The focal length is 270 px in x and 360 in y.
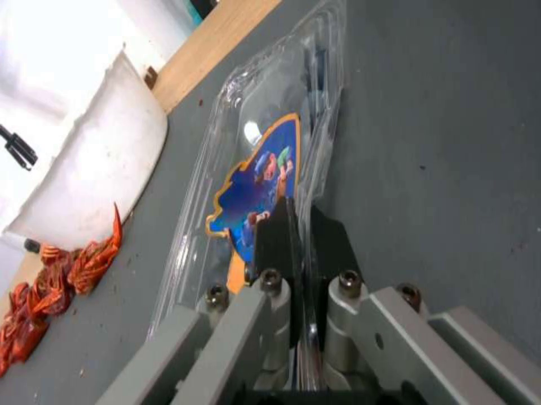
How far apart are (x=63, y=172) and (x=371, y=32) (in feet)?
0.938

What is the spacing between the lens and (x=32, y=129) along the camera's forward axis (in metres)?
0.718

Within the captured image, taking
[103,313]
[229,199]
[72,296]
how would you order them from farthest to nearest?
[72,296]
[103,313]
[229,199]

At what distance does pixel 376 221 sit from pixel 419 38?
9.0 centimetres

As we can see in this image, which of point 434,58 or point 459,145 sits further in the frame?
point 434,58

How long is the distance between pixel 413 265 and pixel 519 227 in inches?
1.32

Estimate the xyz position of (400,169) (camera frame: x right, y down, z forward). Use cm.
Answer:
(6.1, -1.2, 12.5)

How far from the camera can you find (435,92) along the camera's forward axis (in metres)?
0.130

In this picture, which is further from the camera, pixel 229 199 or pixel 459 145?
pixel 229 199

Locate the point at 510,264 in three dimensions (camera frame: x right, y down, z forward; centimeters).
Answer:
(7.7, 1.4, 8.6)

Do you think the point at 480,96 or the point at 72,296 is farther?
the point at 72,296

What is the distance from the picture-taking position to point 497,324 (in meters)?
0.082

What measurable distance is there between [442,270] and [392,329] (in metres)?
0.042

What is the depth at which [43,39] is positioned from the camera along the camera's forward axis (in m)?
0.525

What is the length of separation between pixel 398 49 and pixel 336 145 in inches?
2.23

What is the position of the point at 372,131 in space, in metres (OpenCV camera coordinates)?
(0.055, -0.029, 0.145)

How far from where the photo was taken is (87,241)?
0.987ft

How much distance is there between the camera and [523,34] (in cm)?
11.3

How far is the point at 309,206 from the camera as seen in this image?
0.127m

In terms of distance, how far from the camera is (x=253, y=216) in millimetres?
158

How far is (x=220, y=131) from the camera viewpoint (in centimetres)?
25.5

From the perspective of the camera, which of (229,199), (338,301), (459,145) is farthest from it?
(229,199)

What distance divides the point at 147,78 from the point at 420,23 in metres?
0.558
